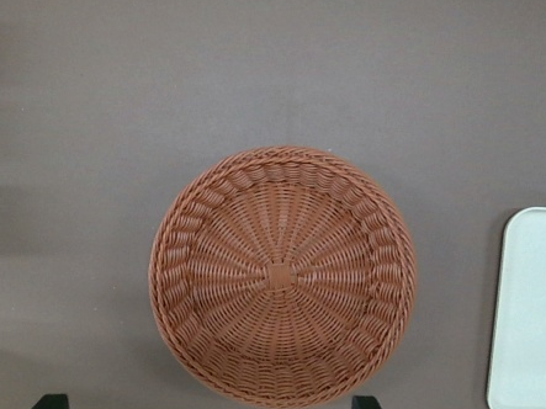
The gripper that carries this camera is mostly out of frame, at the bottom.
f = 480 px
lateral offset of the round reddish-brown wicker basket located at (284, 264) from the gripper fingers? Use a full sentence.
To be in line with the round reddish-brown wicker basket located at (284, 264), the fingertips should slide 5.5 centimetres to the right.
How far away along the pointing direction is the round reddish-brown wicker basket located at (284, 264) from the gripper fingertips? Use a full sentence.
Along where the gripper points, the separation between its tips and the round reddish-brown wicker basket located at (284, 264) is 40.0 centimetres.
